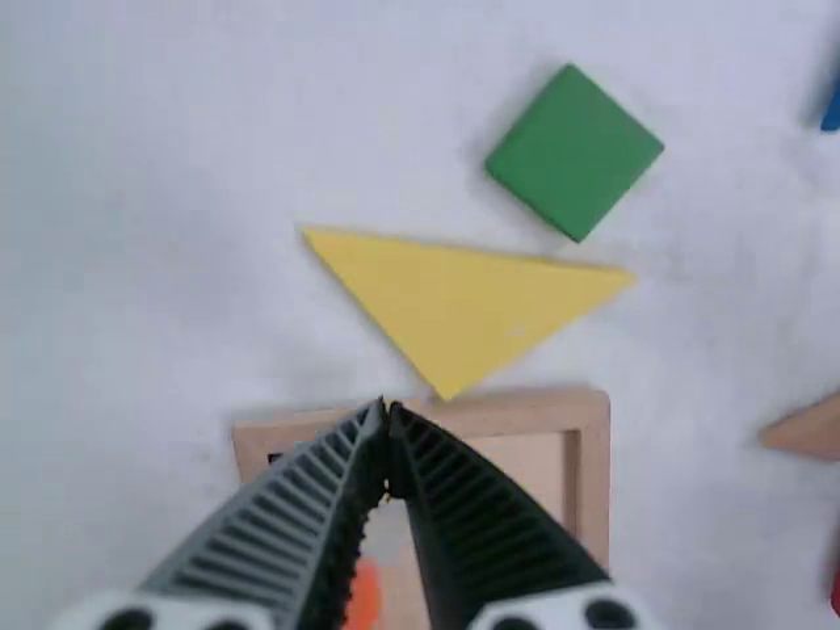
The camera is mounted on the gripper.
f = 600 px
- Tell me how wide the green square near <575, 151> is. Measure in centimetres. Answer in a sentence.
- A grasp on the green square near <575, 151> requires a jaw opening of about 3.5 centimetres.
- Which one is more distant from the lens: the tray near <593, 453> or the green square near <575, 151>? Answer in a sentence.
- Comparing how far the tray near <593, 453> and the green square near <575, 151> are from the camera, the farther is the tray.
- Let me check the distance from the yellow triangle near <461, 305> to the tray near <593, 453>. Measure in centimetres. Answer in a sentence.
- Measured in 3D, the distance from the yellow triangle near <461, 305> to the tray near <593, 453> is 6.5 centimetres.
